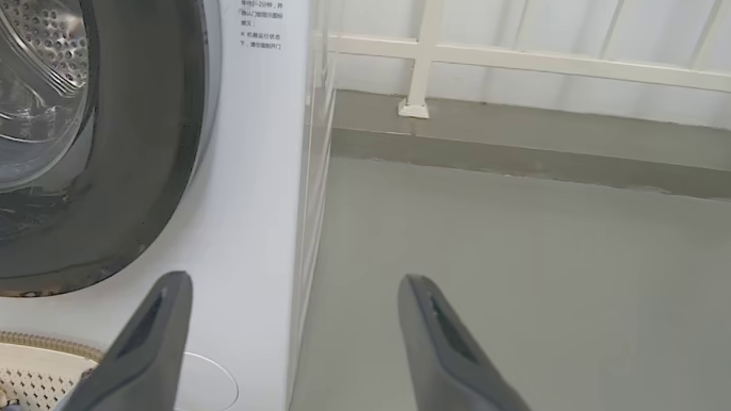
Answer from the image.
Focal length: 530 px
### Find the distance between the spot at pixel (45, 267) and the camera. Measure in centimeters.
It's about 42.6 cm away.

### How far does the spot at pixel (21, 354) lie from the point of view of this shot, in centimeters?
51.3 cm from the camera.

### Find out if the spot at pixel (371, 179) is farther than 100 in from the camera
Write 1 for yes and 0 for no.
0

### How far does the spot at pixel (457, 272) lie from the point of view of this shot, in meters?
That's 0.935 m.

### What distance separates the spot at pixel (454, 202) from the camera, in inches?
Roughly 44.4 in from the viewpoint.

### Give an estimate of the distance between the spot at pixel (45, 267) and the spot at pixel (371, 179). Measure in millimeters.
That's roughly 817 mm.

